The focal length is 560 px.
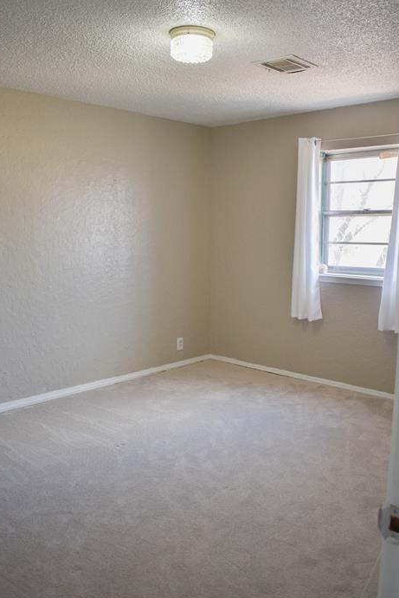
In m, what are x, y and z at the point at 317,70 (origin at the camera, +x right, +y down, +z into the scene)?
(0.74, -1.44, 3.51)

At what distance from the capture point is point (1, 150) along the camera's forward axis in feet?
13.2

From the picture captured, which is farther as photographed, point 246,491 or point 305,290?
point 305,290

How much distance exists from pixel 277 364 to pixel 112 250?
1.89 m

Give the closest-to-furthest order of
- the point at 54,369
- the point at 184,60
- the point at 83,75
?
the point at 184,60 → the point at 83,75 → the point at 54,369

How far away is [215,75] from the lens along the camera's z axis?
142 inches

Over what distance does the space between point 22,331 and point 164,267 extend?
1.58 m

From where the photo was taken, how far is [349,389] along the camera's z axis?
15.6 ft

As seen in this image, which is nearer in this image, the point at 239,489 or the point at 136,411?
the point at 239,489

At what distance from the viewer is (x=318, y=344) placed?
4979 mm

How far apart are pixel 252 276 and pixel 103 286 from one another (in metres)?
1.49

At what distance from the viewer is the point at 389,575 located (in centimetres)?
87

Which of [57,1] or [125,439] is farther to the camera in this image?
[125,439]

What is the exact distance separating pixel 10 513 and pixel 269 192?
3.60 m

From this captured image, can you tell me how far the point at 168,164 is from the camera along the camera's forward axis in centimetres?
528

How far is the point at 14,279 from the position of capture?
13.7 feet

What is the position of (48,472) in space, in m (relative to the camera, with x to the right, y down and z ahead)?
(-0.86, 0.99, 3.17)

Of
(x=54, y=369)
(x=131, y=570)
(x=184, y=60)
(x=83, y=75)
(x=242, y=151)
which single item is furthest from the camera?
(x=242, y=151)

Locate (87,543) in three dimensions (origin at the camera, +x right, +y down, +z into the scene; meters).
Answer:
(-0.50, 1.09, 2.46)

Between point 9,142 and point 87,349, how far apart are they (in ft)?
5.76

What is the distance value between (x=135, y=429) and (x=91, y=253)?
161 centimetres

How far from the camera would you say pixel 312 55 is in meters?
3.20

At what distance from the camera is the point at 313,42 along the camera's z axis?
9.73ft
